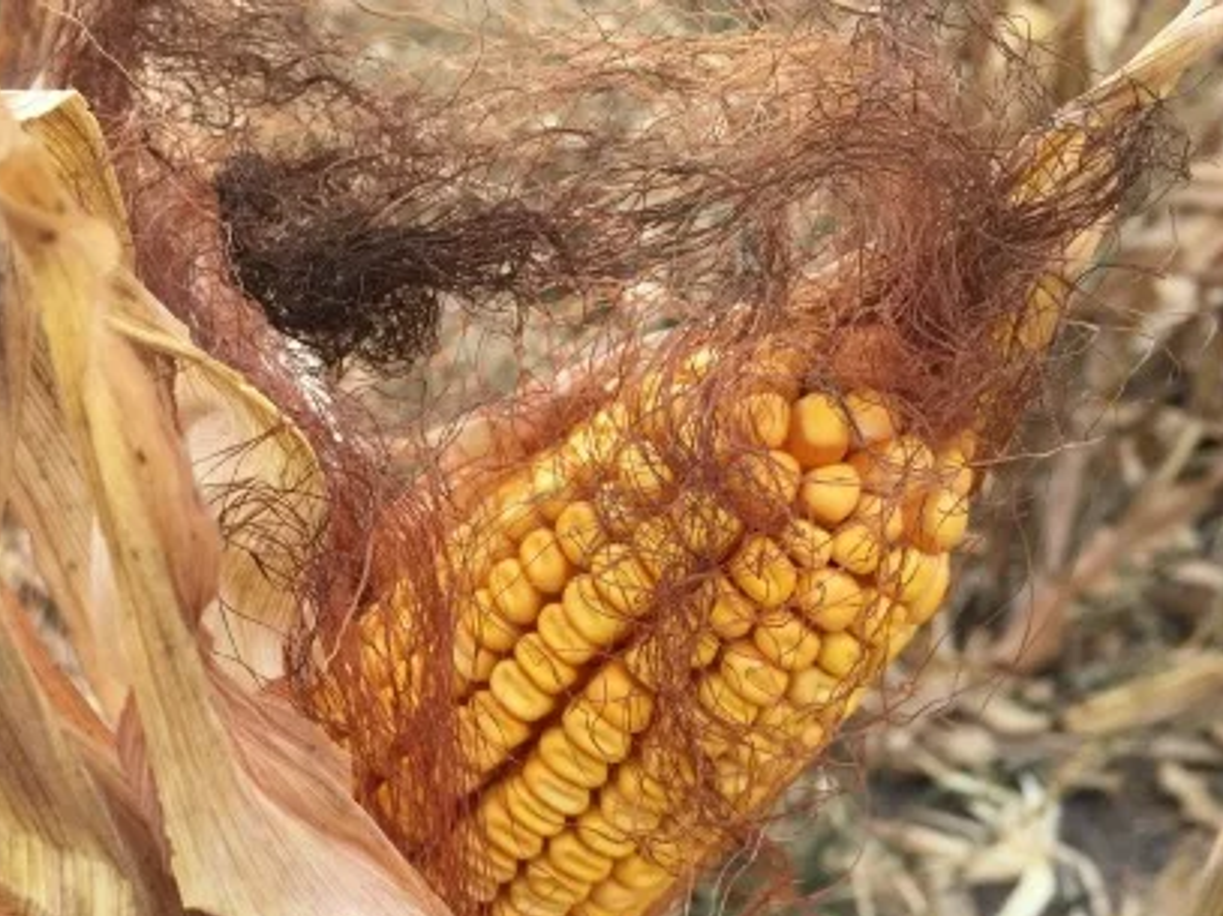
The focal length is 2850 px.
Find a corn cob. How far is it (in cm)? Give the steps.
Position in the image: (740, 641)
Endpoints: (470, 893), (878, 400)
Size in the image = sqrt((878 - 470)**2 + (893 - 400)**2) = 640 px
True size ~ 9.4 cm
Depth = focal length * true size / size in the image = 2850 * 9.4 / 640 = 41.9 cm
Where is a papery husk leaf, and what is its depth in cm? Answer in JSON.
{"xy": [178, 701], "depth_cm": 39.1}
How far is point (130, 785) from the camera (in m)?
0.417
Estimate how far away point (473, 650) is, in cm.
43.3
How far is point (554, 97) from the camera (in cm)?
45.6
